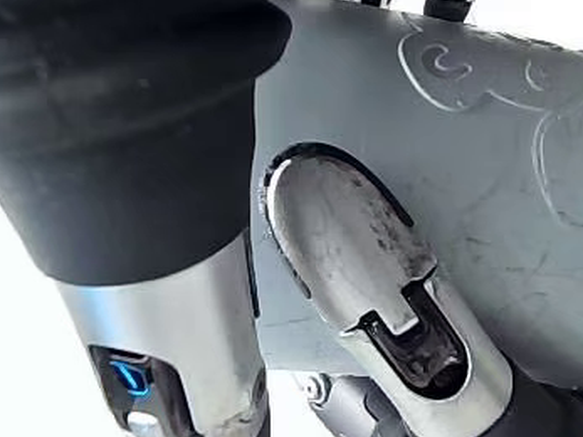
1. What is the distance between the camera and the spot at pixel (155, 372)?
Approximately 7.1 cm.
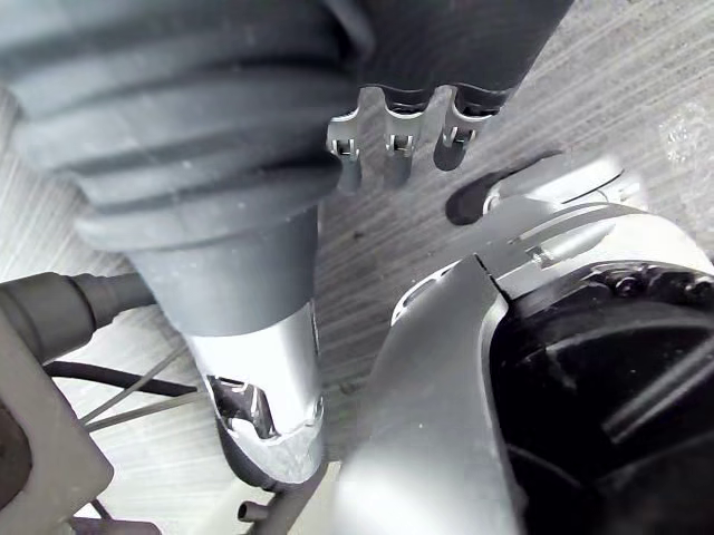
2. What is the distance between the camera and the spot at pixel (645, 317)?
Approximately 10.1 cm.
